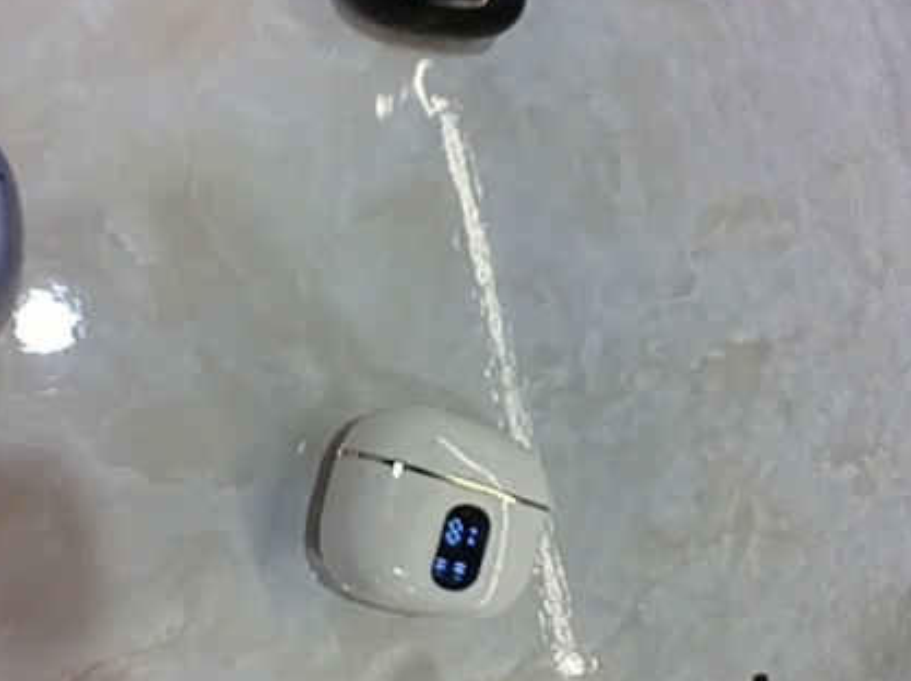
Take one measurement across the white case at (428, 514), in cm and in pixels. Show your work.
Physical size ≈ 4.5 cm
Edges: (399, 612), (459, 416)
Apparent size = √((459 − 399)² + (612 − 416)²) = 205 px
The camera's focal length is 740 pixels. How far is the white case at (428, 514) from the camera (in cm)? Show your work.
Depth = focal length × physical size / apparent size = 740 × 4.5 / 205 = 16.2 cm
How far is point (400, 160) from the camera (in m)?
0.18
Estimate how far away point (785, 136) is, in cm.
28.1
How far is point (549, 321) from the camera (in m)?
0.20
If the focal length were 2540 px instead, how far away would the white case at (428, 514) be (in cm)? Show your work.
Depth = focal length × physical size / apparent size = 2540 × 4.5 / 205 = 55.8 cm
